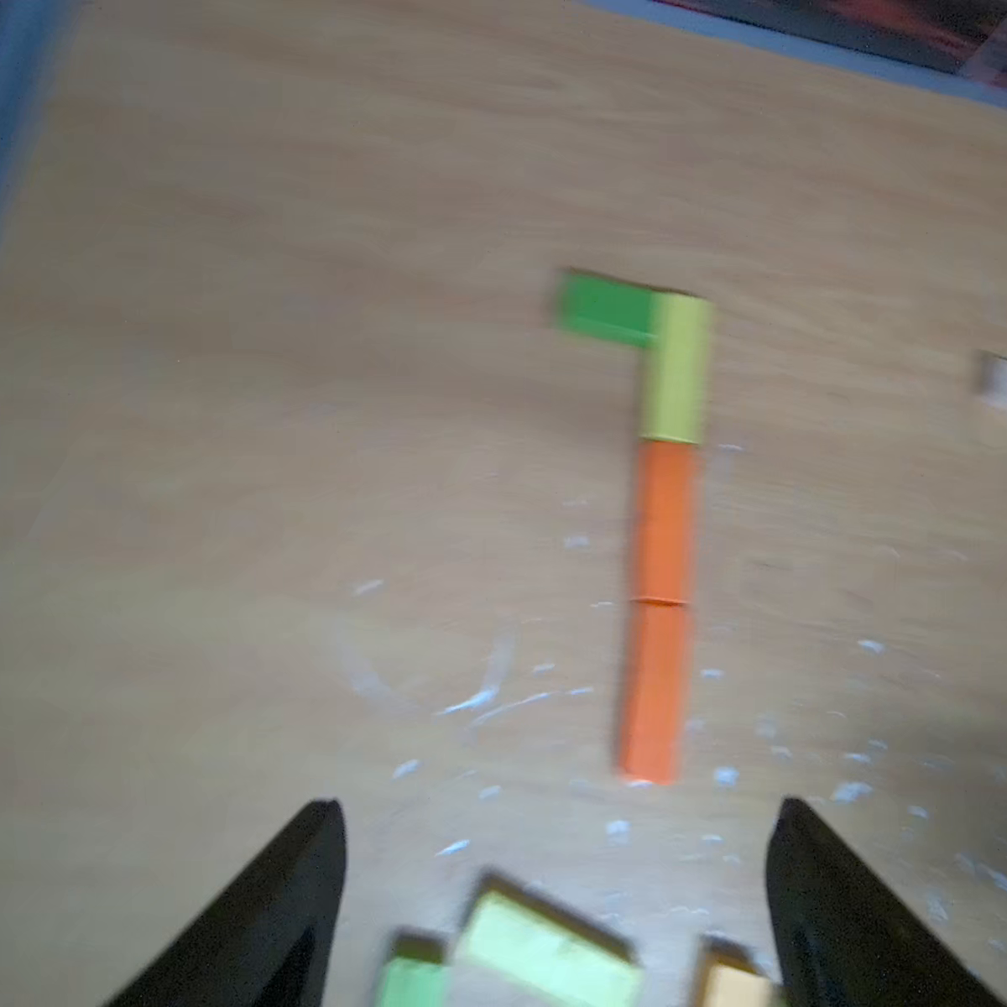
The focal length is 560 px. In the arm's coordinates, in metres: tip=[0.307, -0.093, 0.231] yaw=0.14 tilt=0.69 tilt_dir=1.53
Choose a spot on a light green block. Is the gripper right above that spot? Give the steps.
Light green block: pixel (426, 973)
Where the gripper would land: (484, 694)
Offset right in the picture ~ -0.026 m
Offset up in the picture ~ -0.122 m
Picture right, in the arm's axes = (cos(yaw), sin(yaw)) = (cos(0.14), sin(0.14)) = (0.990, 0.140)
Picture up, in the arm's axes = (-sin(yaw), cos(yaw)) = (-0.140, 0.990)
Move = offset right * picture right + offset up * picture up = -0.026 * (0.990, 0.140) + (-0.122) * (-0.140, 0.990) = (-0.009, -0.124) m
Target = tip + move = (0.307, -0.093) + (-0.009, -0.124) = (0.298, -0.217) m
Distance to move = sqrt((-0.009)**2 + (-0.124)**2) = 0.124 m
Lined up (within 0.02 m)? 0.124 >= 0.02, so no
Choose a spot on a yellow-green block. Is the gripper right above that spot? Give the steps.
Yellow-green block: pixel (678, 351)
Where the gripper would land: (484, 694)
Offset right in the picture ~ 0.116 m
Offset up in the picture ~ 0.191 m
Picture right, in the arm's axes = (cos(yaw), sin(yaw)) = (cos(0.14), sin(0.14)) = (0.990, 0.140)
Picture up, in the arm's axes = (-sin(yaw), cos(yaw)) = (-0.140, 0.990)
Move = offset right * picture right + offset up * picture up = 0.116 * (0.990, 0.140) + 0.191 * (-0.140, 0.990) = (0.088, 0.205) m
Target = tip + move = (0.307, -0.093) + (0.088, 0.205) = (0.395, 0.112) m
Distance to move = sqrt(0.088**2 + 0.205**2) = 0.223 m
Lined up (within 0.02 m)? 0.223 >= 0.02, so no
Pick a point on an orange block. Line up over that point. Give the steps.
Orange block: pixel (661, 623)
Where the gripper would land: (484, 694)
Offset right in the picture ~ 0.098 m
Offset up in the picture ~ 0.036 m
Picture right, in the arm's axes = (cos(yaw), sin(yaw)) = (cos(0.14), sin(0.14)) = (0.990, 0.140)
Picture up, in the arm's axes = (-sin(yaw), cos(yaw)) = (-0.140, 0.990)
Move = offset right * picture right + offset up * picture up = 0.098 * (0.990, 0.140) + 0.036 * (-0.140, 0.990) = (0.092, 0.049) m
Target = tip + move = (0.307, -0.093) + (0.092, 0.049) = (0.399, -0.044) m
Distance to move = sqrt(0.092**2 + 0.049**2) = 0.104 m
Lined up to begin with (within 0.02 m)? 0.104 >= 0.02, so no
